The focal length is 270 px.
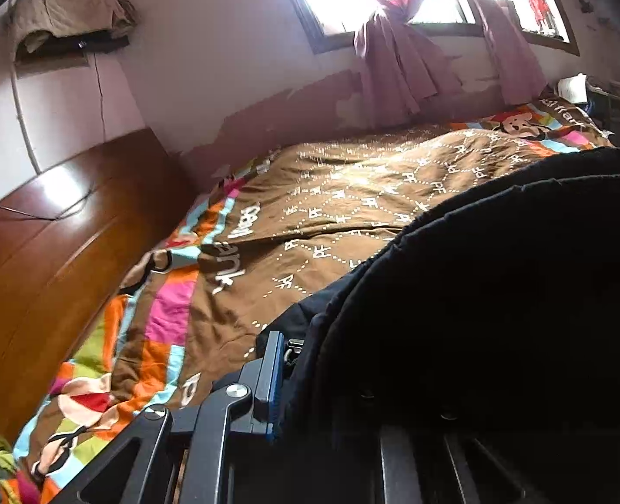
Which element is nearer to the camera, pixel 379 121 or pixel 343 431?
pixel 343 431

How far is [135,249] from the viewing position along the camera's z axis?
84.7 cm

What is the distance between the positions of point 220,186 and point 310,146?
1.346ft

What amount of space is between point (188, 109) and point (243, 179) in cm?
61.7

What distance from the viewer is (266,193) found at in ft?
2.746

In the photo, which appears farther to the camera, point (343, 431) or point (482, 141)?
point (482, 141)

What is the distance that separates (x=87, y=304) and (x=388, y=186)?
2.864 feet

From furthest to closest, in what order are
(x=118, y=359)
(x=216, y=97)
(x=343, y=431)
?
(x=216, y=97), (x=118, y=359), (x=343, y=431)

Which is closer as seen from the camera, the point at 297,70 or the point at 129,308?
the point at 129,308

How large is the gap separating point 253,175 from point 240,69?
1.996 ft

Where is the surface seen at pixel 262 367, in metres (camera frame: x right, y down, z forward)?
(-0.017, 0.040, 0.087)

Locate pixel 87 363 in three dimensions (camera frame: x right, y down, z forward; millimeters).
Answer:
(-454, 217, 372)

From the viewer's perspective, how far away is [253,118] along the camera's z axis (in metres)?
1.158

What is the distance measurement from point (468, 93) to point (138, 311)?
60.23 inches

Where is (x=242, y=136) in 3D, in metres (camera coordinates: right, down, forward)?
(-0.321, -0.573, 1.205)

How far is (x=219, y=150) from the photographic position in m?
1.243

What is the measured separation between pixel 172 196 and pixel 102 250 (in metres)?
0.518

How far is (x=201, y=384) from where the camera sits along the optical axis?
0.294 metres

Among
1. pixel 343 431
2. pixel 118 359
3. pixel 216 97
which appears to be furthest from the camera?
pixel 216 97

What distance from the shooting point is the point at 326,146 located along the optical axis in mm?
963

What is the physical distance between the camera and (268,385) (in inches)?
3.00

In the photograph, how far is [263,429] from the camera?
0.060m

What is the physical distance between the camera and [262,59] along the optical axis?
1.000m
